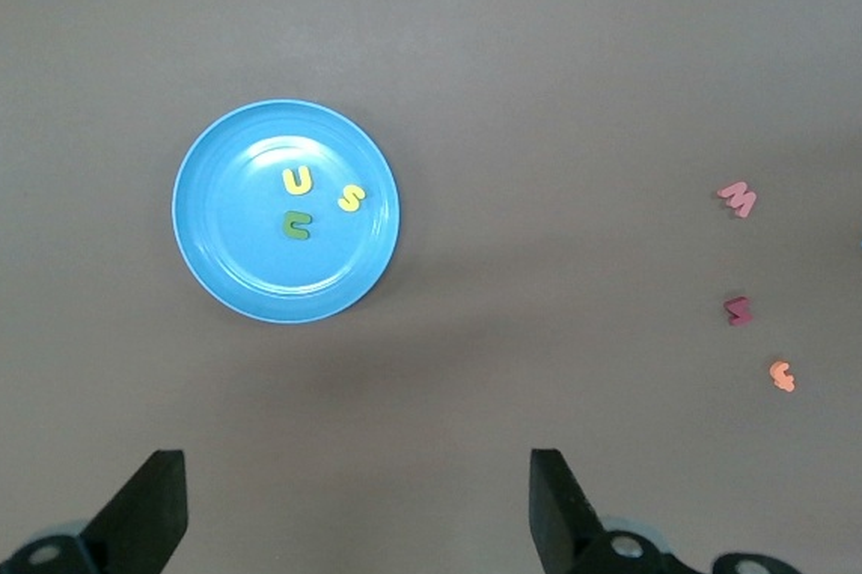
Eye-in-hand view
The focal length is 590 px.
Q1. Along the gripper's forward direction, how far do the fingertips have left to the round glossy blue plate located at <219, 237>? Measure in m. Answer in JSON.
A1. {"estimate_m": 0.366}

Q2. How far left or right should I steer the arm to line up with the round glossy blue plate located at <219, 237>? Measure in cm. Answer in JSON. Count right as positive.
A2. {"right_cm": -15.0}

